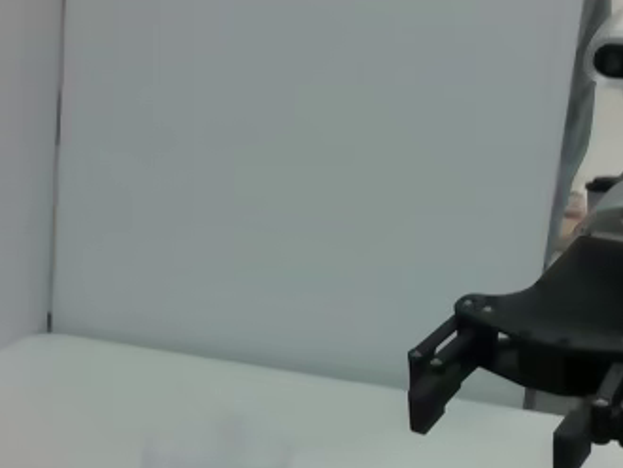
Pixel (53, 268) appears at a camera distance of 96 cm.
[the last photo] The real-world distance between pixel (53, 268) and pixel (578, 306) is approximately 57 cm.
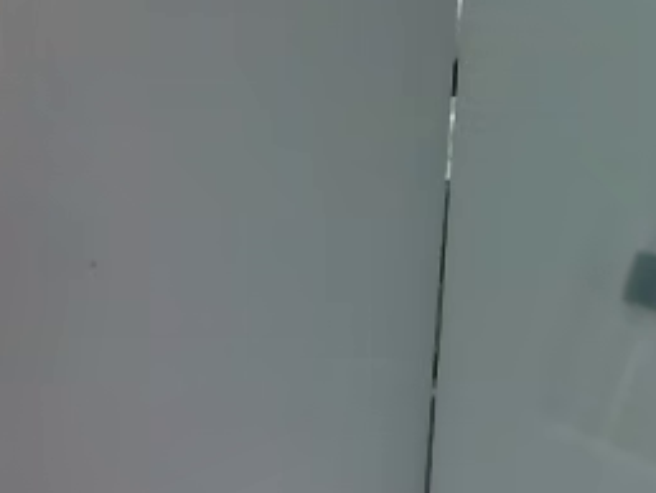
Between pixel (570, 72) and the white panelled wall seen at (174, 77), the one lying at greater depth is pixel (570, 72).
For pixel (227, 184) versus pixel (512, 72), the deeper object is pixel (512, 72).
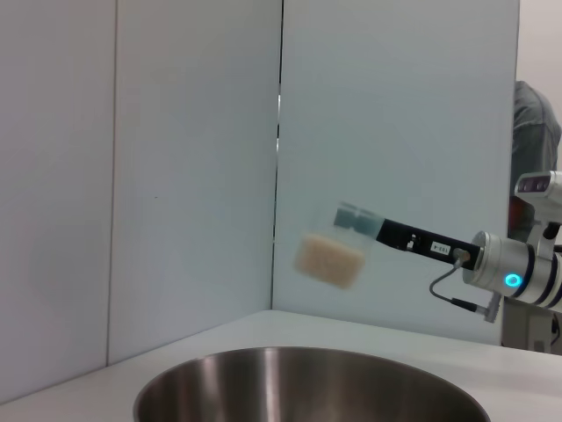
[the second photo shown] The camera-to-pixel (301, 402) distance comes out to 89 cm.
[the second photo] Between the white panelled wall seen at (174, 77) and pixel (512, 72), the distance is 29 cm.
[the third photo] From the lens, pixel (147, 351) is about 72 cm away.
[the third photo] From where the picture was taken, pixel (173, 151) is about 75 cm away.
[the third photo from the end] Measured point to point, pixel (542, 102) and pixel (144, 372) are 36 cm apart.
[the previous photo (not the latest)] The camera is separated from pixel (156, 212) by 77 cm.
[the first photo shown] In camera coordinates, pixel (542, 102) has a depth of 87 cm.
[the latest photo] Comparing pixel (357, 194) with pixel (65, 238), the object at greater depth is pixel (357, 194).
